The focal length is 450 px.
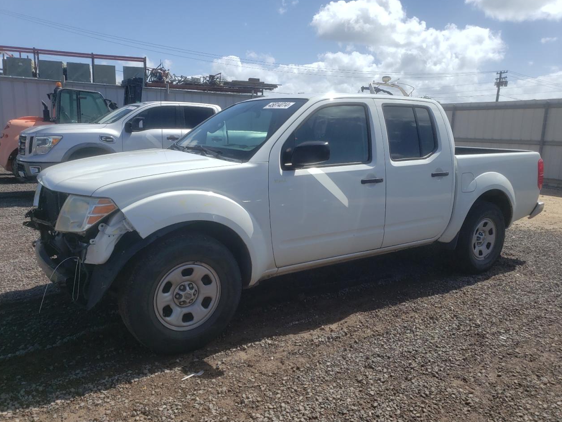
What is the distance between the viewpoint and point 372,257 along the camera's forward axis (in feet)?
19.5

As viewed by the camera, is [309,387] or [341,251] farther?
[341,251]

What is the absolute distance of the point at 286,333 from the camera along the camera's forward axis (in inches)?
148

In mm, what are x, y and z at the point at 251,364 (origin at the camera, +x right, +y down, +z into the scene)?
(-214, 1101, 3259)

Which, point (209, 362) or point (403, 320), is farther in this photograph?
point (403, 320)

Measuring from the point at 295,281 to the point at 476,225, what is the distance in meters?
2.20

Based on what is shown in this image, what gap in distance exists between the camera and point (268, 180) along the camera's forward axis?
3627 mm

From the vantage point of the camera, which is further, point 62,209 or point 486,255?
point 486,255

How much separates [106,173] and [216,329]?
142cm

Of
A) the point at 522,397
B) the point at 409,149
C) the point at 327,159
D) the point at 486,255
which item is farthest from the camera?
the point at 486,255

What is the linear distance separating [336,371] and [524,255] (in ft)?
14.3

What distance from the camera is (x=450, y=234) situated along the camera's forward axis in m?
5.03

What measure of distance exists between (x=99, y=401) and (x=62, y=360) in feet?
2.10

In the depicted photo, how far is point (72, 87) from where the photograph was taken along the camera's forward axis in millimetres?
15216

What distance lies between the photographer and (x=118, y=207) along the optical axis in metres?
3.03

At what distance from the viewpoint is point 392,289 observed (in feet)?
16.0

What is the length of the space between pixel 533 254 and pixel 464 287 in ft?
6.97

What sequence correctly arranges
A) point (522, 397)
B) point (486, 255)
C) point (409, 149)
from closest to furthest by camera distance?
point (522, 397)
point (409, 149)
point (486, 255)

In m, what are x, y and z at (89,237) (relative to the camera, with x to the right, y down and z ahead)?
(-1.30, 0.18, 3.08)

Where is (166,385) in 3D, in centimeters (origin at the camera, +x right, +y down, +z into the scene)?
(-75, 114, 297)

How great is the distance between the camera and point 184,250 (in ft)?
10.5

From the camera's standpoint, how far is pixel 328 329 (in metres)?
3.84

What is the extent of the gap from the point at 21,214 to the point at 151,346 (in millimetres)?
6107
